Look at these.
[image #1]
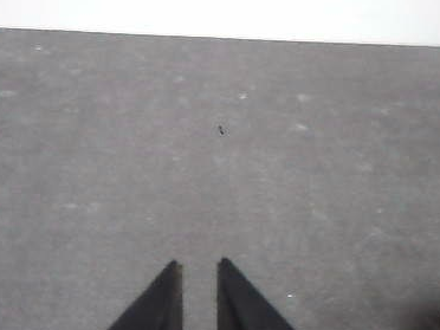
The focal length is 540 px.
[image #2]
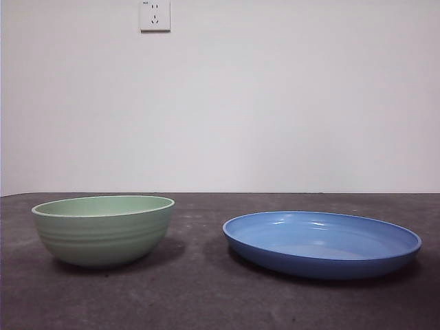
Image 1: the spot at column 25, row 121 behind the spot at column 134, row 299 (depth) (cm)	17.5
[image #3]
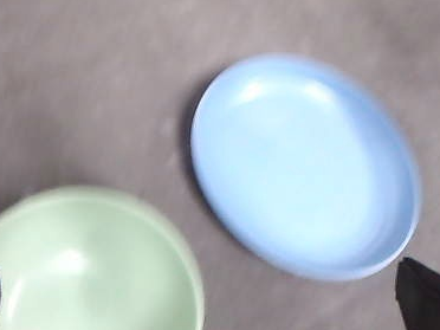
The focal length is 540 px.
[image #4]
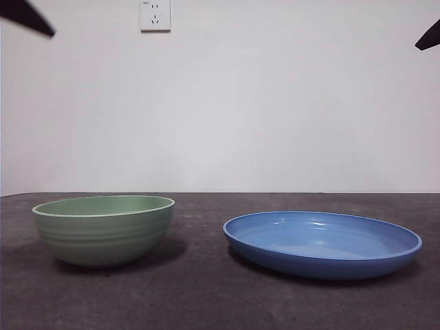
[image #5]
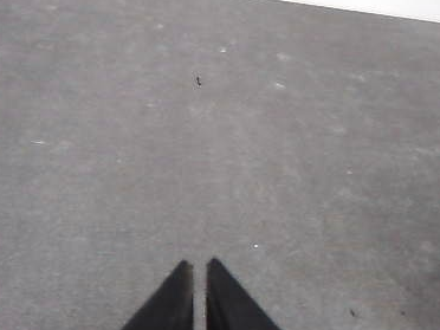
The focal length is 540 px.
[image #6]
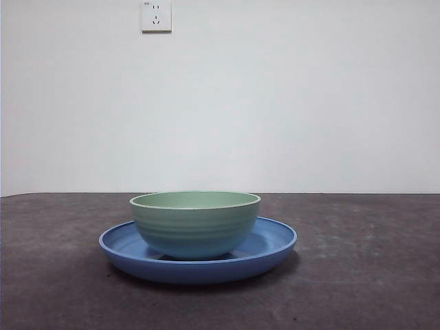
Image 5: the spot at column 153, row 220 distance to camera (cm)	31.6
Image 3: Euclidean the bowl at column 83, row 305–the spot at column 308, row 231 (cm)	18.2
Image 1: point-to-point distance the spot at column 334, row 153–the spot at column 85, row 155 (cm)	21.1
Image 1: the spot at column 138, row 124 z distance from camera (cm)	48.5
